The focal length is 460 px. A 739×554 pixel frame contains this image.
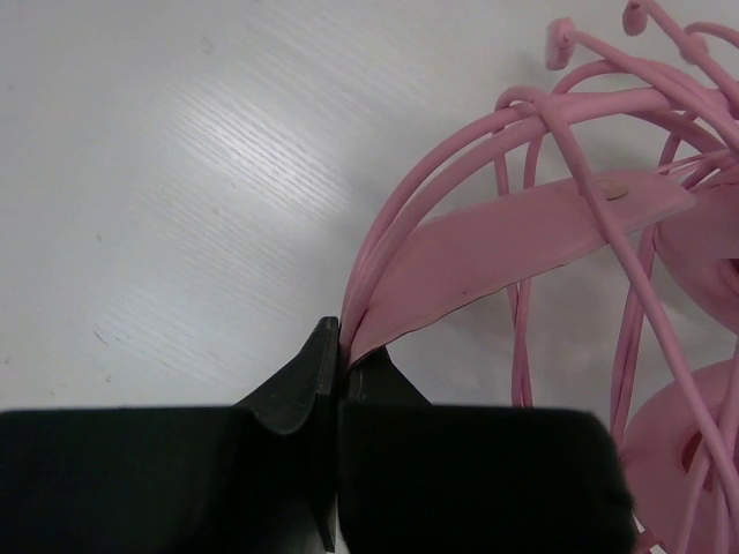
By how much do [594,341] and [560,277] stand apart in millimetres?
43

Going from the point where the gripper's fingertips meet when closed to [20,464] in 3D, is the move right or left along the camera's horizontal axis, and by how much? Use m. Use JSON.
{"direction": "left", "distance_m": 0.019}

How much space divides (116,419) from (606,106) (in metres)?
0.126

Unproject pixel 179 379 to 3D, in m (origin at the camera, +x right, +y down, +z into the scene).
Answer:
(-0.108, 0.056, 0.258)

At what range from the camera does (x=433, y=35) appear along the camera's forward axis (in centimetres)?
22.5

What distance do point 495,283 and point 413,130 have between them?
149 millimetres

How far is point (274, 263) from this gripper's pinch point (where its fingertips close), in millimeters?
110

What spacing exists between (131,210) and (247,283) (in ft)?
0.236

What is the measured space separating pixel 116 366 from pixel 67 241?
7.3cm

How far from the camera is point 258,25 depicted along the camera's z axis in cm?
22.3

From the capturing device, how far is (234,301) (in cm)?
25.0

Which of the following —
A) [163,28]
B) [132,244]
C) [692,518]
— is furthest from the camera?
[132,244]

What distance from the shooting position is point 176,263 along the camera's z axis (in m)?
0.245

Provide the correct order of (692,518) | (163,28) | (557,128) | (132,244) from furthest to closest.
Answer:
(132,244) → (163,28) → (692,518) → (557,128)

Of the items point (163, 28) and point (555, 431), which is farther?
point (163, 28)

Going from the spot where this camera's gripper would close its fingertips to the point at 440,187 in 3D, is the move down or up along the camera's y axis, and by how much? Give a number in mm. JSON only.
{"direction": "up", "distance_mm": 41}

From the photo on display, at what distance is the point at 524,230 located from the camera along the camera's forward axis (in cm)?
11.6

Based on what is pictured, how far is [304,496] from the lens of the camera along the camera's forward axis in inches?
2.34

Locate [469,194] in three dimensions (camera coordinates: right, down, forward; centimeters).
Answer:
(5.4, -4.7, 24.3)

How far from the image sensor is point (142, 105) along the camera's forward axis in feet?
0.751

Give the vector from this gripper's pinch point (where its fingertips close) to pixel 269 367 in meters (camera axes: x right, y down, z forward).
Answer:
(-0.051, 0.032, 0.108)

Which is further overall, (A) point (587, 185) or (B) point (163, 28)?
(B) point (163, 28)

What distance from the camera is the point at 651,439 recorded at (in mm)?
183

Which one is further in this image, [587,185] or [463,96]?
[463,96]

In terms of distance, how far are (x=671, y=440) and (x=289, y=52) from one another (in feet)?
0.797

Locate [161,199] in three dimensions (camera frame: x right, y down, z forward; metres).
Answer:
(-0.110, -0.043, 0.238)

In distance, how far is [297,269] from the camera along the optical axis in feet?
0.810
